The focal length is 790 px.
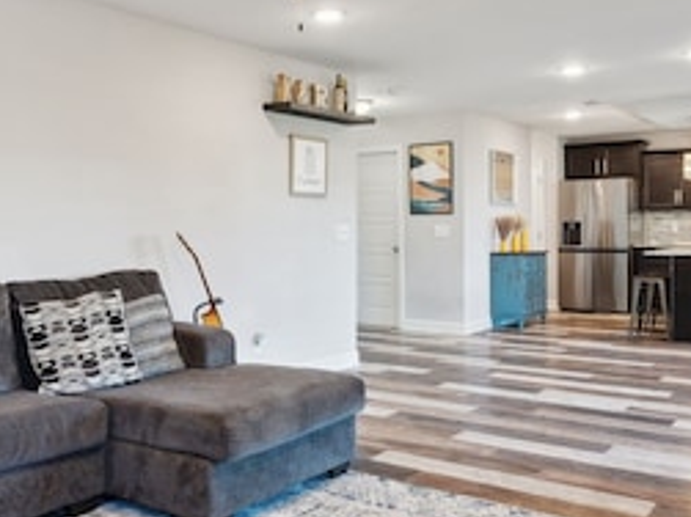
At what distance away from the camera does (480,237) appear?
8.55 m

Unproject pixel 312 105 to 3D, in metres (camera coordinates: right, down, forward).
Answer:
(-0.24, -1.07, 5.48)

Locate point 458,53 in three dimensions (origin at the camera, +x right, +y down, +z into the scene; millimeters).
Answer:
(798, -1479, 5706)

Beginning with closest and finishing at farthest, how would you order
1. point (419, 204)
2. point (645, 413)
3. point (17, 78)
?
point (17, 78)
point (645, 413)
point (419, 204)

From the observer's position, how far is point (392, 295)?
8855 millimetres

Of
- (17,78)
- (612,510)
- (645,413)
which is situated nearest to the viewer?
(612,510)

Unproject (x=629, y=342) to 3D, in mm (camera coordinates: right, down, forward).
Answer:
(2759, 816, 7924)

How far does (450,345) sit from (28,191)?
4686 mm

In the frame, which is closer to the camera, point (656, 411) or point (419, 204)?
point (656, 411)

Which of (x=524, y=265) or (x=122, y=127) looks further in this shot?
(x=524, y=265)

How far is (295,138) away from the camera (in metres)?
5.69

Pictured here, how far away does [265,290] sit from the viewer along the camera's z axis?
17.9ft

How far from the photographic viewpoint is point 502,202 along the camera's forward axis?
914 cm

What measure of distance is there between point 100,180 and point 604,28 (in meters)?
3.29

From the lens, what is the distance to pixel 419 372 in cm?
626

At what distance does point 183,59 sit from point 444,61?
2098mm

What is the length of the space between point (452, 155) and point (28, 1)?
519 centimetres

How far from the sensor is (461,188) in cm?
827

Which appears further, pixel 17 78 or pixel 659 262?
pixel 659 262

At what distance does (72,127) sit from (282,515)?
2.32m

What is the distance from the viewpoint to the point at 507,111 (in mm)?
8491

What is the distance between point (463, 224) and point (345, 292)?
7.85 feet

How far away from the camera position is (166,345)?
3.85 metres
